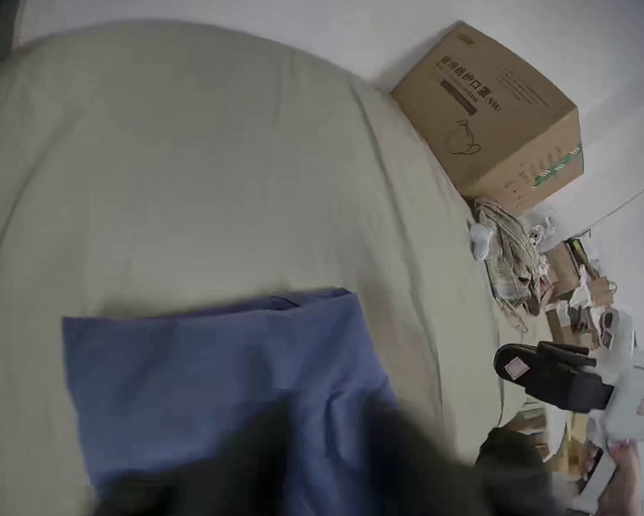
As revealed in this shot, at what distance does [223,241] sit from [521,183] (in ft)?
3.101

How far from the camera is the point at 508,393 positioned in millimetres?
333

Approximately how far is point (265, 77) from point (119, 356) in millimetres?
523

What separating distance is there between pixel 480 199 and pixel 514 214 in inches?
14.71

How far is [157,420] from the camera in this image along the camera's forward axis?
0.097m

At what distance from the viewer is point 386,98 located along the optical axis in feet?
2.745

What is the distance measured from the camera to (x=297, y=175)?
0.987ft

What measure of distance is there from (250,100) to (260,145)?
0.407ft

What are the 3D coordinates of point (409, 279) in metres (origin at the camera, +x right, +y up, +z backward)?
(0.116, -0.027, -0.316)

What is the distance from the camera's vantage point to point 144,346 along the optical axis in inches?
4.71

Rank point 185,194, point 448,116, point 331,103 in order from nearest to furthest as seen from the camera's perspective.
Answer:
point 185,194 < point 331,103 < point 448,116

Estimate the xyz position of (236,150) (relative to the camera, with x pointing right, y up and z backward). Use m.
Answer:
(-0.100, 0.128, -0.269)

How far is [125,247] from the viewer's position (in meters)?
0.158

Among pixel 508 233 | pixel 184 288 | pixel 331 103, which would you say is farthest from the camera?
pixel 508 233

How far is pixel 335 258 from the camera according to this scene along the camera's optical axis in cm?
26.4

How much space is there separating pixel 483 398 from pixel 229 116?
0.555m

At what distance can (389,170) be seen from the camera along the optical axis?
45.6 cm

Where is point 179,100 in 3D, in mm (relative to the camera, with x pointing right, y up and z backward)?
(-194, 222, -266)

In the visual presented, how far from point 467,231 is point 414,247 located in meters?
0.287

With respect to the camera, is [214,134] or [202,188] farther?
[214,134]

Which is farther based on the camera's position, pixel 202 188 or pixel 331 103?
pixel 331 103

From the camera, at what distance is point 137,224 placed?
0.171m

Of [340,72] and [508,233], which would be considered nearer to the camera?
[508,233]
